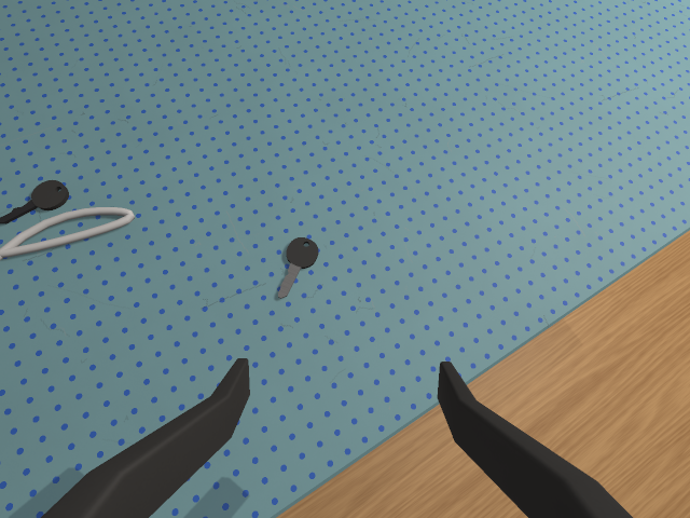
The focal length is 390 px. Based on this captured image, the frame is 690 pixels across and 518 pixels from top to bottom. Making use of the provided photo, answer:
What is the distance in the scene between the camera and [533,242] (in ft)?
0.941

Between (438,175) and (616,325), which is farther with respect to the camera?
(616,325)

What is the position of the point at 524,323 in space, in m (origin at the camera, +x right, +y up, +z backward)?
(0.121, -0.043, -0.264)

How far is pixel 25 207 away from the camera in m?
0.262

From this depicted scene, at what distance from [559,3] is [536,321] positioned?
32.5 cm

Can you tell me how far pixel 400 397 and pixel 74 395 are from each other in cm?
19.0

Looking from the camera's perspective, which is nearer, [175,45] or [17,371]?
[17,371]

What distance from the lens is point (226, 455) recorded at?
0.727ft

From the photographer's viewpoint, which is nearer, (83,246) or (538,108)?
(83,246)

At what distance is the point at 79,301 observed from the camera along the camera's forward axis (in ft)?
0.807

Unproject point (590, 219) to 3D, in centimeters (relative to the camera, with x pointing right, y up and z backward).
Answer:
(18.6, 3.0, -29.8)

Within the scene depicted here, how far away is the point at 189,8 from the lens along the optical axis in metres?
0.344

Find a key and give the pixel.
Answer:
(298, 261)

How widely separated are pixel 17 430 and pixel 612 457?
3.887ft

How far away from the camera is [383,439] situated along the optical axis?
231 mm

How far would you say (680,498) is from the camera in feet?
3.085

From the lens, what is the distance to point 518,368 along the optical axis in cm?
102.1

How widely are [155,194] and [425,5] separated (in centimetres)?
29.8
